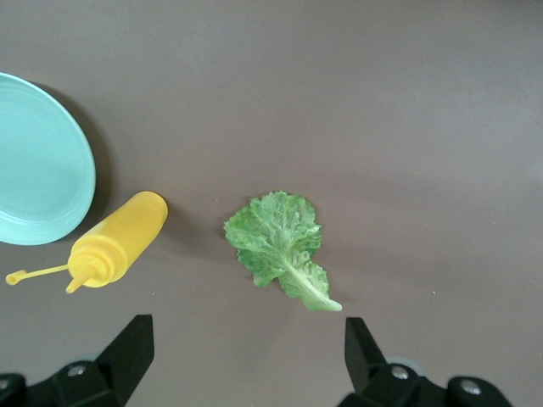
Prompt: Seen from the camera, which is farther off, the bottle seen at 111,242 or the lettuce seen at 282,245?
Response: The lettuce

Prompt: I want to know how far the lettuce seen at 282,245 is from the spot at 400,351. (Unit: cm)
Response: Around 24.8 centimeters

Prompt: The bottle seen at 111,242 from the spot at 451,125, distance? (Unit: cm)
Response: Around 37.5 centimeters

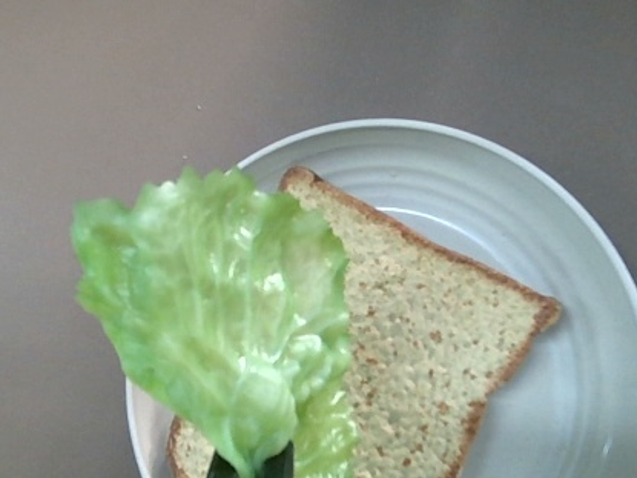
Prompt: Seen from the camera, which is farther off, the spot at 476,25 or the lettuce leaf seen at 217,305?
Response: The spot at 476,25

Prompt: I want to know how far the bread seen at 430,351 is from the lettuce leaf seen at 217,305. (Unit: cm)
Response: Around 10.2 centimeters

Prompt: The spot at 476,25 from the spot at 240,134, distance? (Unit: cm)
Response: Around 11.5 centimeters

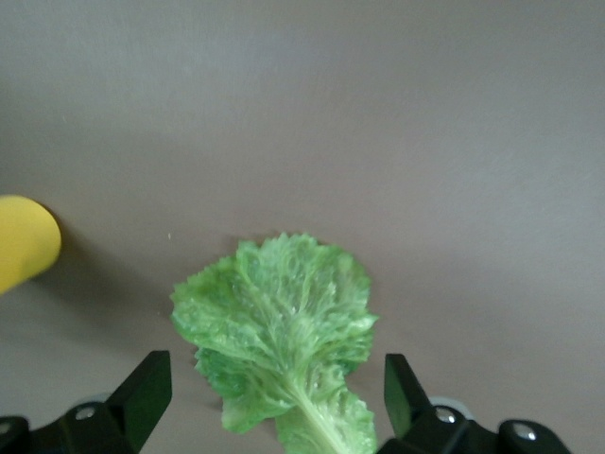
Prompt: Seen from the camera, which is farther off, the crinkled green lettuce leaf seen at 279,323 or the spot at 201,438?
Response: The spot at 201,438

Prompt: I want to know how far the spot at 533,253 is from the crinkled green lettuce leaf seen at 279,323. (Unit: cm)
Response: Around 16.0 centimeters

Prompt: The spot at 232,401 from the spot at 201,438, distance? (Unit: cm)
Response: Around 4.2 centimeters

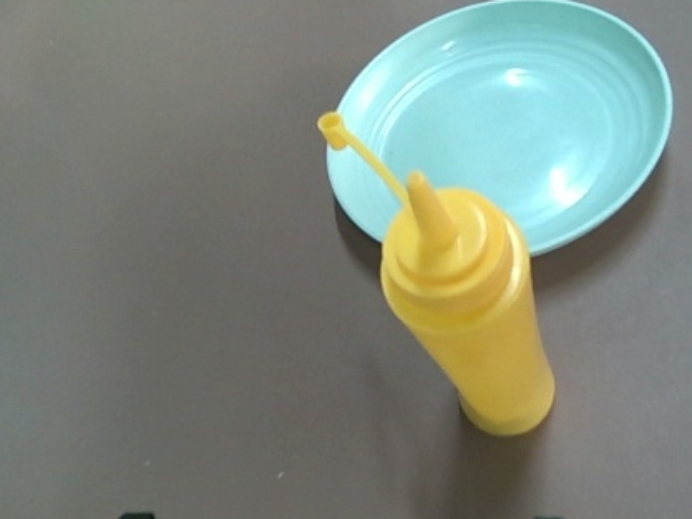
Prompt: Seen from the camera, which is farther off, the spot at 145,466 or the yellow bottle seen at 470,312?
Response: The spot at 145,466

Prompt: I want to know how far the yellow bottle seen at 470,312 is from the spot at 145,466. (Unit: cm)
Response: Around 24.6 centimeters

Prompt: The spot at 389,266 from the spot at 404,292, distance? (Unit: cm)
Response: Around 1.0 centimeters

